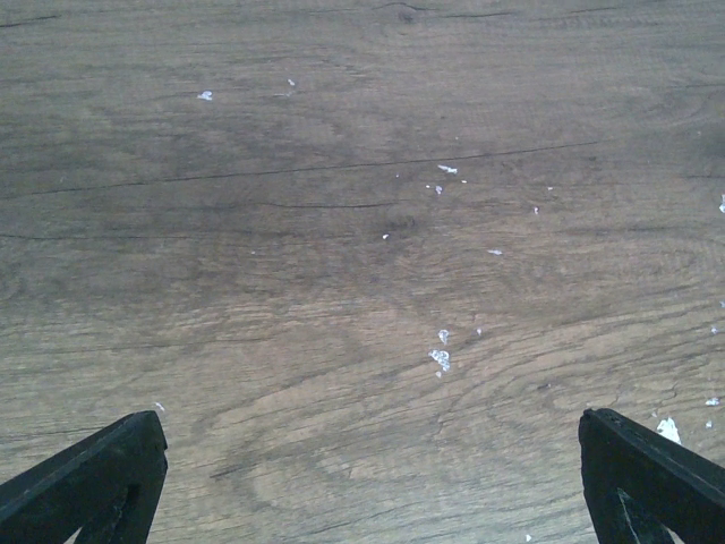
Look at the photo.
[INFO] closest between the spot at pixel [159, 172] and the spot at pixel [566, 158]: spot at pixel [159, 172]
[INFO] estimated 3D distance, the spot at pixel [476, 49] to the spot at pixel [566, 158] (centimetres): 11.9
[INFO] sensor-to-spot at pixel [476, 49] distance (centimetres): 37.0
